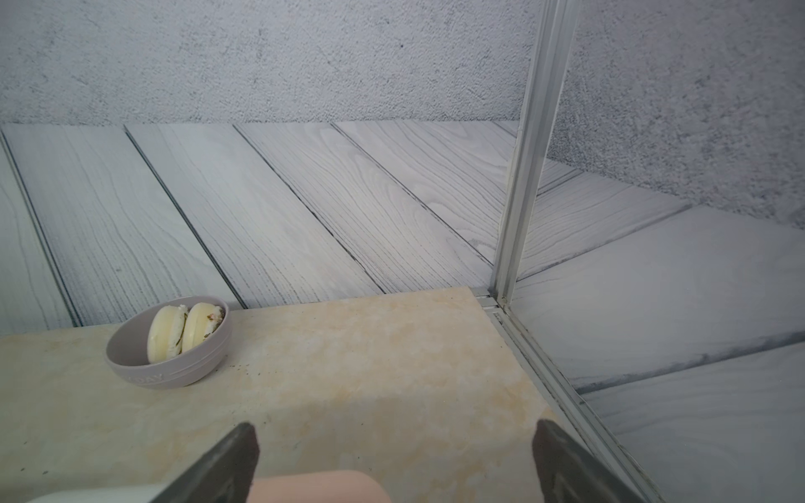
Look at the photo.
Query: If the gripper were to line up with the small grey bowl near (180, 371), would it shift left or right?
Result: Left
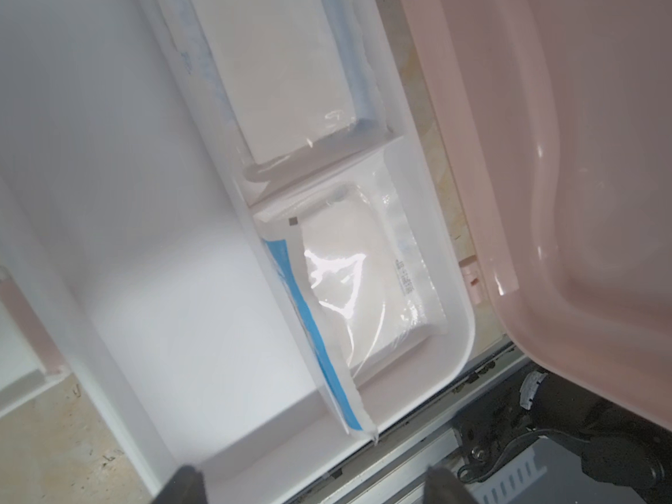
Query: If the gripper were to line up with the pink lid near (629, 30), would it shift left or right?
Result: Right
